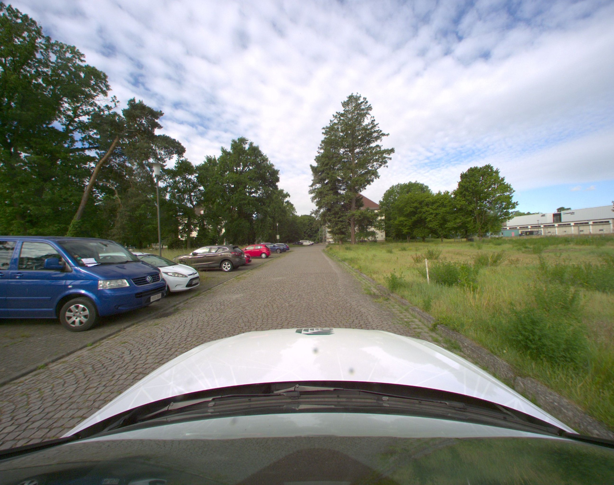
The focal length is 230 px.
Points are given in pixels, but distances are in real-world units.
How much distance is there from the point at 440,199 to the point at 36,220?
5921 centimetres

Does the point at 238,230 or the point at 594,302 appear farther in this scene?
the point at 238,230

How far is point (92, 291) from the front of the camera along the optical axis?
4605mm

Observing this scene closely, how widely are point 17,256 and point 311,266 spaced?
11288 millimetres

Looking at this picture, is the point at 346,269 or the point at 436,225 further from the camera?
the point at 436,225

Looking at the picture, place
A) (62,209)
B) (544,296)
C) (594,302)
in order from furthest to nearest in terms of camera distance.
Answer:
(62,209)
(594,302)
(544,296)

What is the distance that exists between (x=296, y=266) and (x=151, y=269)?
9.50m

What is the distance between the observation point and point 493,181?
31992 mm

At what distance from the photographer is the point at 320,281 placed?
350 inches

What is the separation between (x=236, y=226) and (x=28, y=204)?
1159 inches

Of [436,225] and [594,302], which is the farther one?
[436,225]

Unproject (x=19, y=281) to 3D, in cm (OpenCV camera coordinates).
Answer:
(-580, 79, 457)

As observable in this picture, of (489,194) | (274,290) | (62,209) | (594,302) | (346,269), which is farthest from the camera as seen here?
(489,194)

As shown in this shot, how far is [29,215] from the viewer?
26.1m

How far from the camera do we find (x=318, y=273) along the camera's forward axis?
11080 millimetres

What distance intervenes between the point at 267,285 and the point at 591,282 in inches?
347

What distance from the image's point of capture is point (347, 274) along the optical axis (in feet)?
35.7

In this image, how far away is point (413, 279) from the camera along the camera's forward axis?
6872 millimetres

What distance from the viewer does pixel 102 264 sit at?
5088 millimetres

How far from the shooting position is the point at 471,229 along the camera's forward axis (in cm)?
3879

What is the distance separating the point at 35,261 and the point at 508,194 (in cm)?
4209

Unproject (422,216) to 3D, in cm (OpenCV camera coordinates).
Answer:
(2275, -492, 4713)

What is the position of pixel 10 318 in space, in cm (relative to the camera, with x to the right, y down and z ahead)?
(-603, 153, 460)
